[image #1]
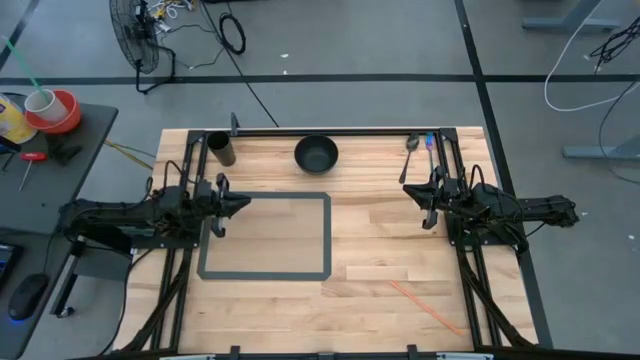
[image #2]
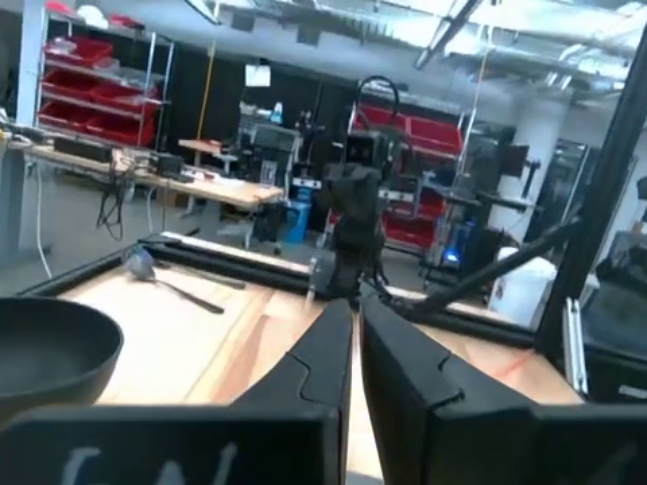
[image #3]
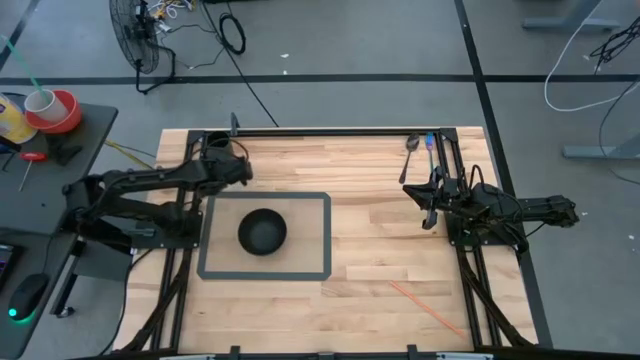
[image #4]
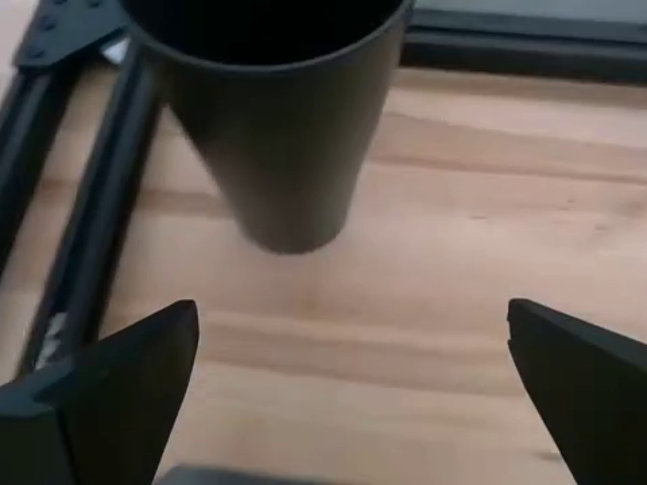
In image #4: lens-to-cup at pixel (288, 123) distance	12 centimeters
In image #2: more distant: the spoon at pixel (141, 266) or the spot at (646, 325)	the spot at (646, 325)
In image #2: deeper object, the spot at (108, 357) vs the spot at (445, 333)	the spot at (445, 333)
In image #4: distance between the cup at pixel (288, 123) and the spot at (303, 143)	1 centimeter
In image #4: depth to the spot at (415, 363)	20 centimeters
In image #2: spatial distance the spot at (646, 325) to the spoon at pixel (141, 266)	95 centimeters
